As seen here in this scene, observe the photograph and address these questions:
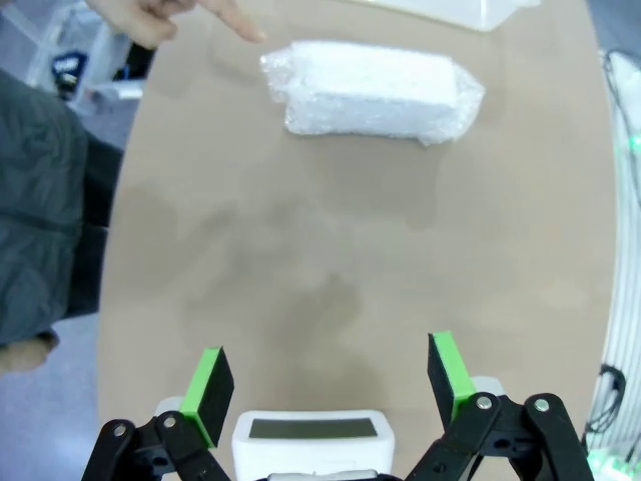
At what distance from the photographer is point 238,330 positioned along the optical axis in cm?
32.9

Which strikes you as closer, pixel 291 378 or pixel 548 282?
pixel 291 378

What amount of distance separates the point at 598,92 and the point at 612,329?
41.4 cm

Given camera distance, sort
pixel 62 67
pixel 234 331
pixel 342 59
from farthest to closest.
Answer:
pixel 62 67 > pixel 234 331 > pixel 342 59

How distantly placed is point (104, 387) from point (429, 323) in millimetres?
341

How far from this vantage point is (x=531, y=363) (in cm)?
35.0

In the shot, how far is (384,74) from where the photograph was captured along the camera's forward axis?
273mm

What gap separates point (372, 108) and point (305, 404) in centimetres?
27.6

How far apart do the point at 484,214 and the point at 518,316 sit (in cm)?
11.6

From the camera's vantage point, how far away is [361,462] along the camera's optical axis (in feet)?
0.86

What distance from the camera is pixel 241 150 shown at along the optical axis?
33.8cm

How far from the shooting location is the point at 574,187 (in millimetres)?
365

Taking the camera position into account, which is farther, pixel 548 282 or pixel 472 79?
pixel 548 282

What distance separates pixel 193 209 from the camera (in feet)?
1.09

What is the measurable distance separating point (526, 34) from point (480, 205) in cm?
26.4

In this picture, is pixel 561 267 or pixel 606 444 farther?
pixel 606 444

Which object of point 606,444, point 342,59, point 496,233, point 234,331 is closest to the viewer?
point 342,59

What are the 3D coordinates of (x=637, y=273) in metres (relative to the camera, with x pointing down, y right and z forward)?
(0.051, 0.608, 0.516)

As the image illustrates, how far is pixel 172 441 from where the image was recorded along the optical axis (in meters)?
0.09

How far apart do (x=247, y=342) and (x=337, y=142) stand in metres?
0.21

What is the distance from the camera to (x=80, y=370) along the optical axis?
1.16 metres

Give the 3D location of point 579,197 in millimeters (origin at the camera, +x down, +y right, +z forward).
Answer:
(-59, 311, 365)

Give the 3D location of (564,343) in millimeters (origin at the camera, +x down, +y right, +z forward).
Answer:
(114, 284, 354)
